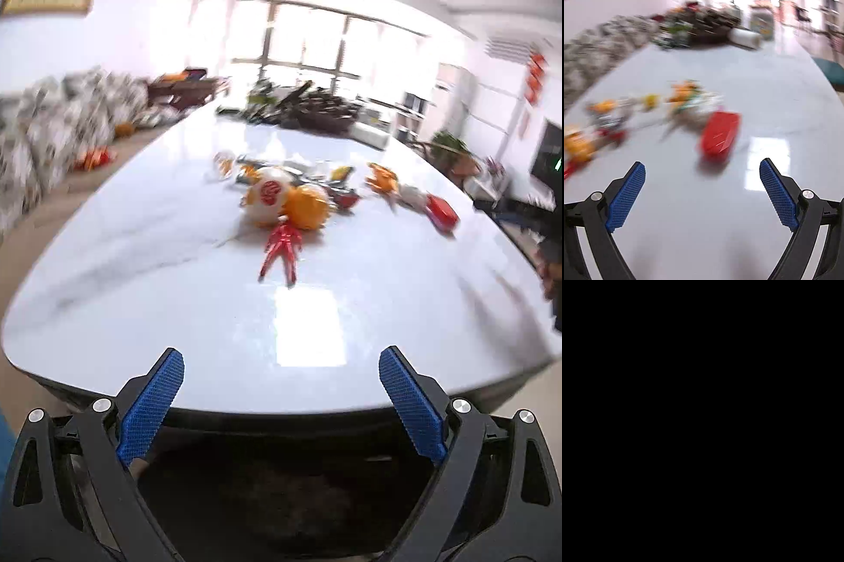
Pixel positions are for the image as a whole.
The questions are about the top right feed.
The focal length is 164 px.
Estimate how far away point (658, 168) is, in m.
0.231
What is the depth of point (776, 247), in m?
0.123
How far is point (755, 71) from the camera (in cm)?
40.1
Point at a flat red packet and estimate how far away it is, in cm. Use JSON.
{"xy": [719, 133], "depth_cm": 22.2}
